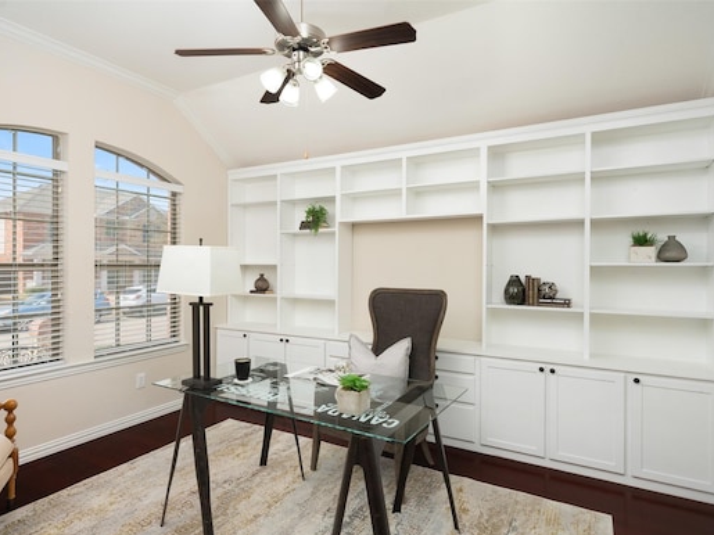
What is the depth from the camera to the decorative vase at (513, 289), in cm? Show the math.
Opposite edges: (514, 274), (514, 305)
True span across the line of sight ≈ 24.0 cm
Span in pixels = 305 - 274 = 31 px
Focal length ≈ 430 px
Distance = focal length · true span / span in pixels = 430 · 24.0 / 31 = 332.9 cm
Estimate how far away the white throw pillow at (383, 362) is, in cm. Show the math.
Opposite edges: (348, 355), (409, 358)
True span across the line of sight ≈ 39.2 cm
Span in pixels = √((409 - 348)² + (358 - 355)²) = 61 px
Distance = focal length · true span / span in pixels = 430 · 39.2 / 61 = 276.3 cm
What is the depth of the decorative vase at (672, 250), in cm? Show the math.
Opposite edges: (656, 253), (688, 253)
True span across the line of sight ≈ 20.7 cm
Span in pixels = 688 - 656 = 32 px
Distance = focal length · true span / span in pixels = 430 · 20.7 / 32 = 278.2 cm
